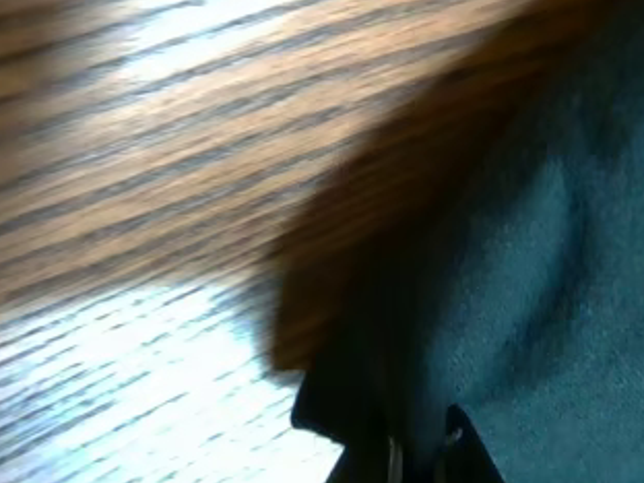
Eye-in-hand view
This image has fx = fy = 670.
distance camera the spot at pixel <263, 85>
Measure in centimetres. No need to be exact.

I'd say 10 cm.

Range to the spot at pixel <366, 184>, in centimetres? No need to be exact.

Somewhere near 12 cm.

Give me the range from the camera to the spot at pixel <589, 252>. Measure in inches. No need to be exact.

The depth is 5 in.

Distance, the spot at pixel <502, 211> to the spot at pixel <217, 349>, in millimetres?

About 55 mm apart.

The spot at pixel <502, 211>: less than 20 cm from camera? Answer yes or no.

Yes.

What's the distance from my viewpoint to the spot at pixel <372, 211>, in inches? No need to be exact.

Close to 5 in.

